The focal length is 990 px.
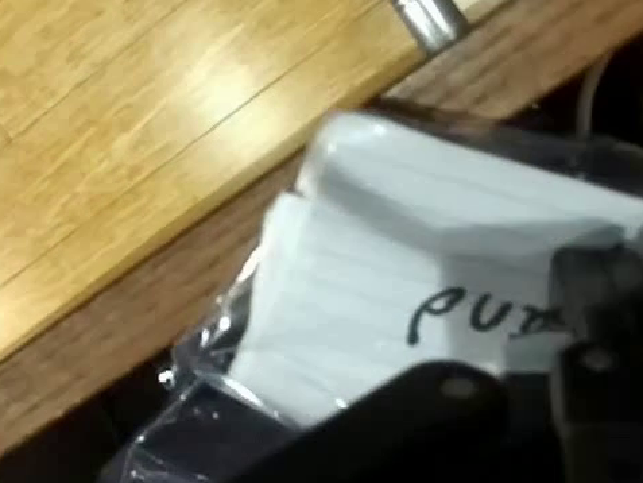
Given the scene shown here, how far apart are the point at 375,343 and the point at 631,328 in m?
0.05

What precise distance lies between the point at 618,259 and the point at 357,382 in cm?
5.0

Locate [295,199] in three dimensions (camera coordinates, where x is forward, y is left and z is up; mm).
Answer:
(158, 4, 7)

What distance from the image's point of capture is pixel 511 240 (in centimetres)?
15.7

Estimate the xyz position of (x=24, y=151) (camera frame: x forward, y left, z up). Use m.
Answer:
(1.344, 0.386, 0.119)

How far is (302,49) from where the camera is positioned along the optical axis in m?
1.21

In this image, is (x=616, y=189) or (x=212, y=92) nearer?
(x=616, y=189)

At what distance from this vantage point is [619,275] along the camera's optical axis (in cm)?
15.2

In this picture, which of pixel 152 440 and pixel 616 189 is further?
pixel 152 440

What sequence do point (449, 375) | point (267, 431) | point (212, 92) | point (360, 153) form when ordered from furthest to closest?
point (212, 92) → point (267, 431) → point (360, 153) → point (449, 375)

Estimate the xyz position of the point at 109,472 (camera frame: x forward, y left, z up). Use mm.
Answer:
(211, 43, -48)

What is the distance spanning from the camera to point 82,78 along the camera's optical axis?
1.29m

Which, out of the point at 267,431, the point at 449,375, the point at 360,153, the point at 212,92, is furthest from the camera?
the point at 212,92

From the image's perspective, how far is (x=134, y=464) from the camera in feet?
0.67

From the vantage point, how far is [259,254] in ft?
0.55

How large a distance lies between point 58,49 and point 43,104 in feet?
0.25

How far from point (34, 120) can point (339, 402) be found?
4.006 ft

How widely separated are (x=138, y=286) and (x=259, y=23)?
3.489 ft

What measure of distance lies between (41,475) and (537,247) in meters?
0.15

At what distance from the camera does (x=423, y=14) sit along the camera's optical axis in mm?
209

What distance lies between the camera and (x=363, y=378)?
6.84 inches

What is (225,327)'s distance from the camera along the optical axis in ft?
0.60

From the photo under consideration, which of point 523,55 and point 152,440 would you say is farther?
point 152,440
